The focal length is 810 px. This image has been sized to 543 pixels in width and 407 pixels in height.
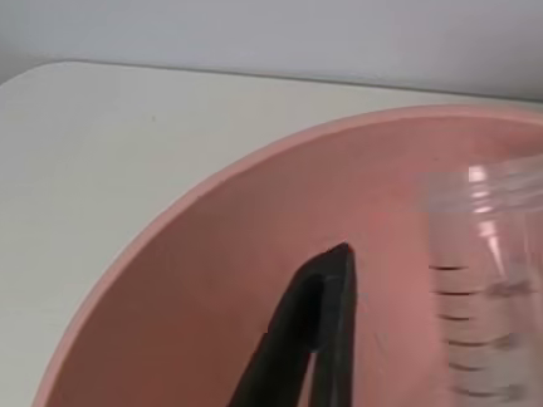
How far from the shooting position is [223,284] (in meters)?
0.18

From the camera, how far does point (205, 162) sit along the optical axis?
0.874ft

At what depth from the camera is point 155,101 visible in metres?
0.28

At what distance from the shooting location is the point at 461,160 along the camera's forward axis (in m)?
0.17

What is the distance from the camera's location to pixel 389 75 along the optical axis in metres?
0.26

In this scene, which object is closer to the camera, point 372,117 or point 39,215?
point 372,117

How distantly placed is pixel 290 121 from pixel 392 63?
37 millimetres

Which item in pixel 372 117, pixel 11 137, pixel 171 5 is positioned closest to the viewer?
pixel 372 117

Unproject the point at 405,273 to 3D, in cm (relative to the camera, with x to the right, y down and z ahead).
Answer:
(3.3, 1.7, 19.4)

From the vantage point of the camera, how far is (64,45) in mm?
287

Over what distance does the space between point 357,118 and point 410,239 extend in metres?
0.04

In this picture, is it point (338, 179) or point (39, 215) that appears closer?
point (338, 179)

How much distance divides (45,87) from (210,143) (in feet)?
0.21

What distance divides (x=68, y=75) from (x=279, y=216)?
14.1 centimetres

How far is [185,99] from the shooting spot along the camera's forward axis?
0.28m

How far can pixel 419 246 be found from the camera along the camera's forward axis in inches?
7.55

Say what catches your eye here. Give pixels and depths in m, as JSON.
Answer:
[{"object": "round pink bowl", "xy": [128, 379], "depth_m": 0.168}]

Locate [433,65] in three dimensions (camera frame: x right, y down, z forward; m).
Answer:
(0.051, -0.043, 0.255)
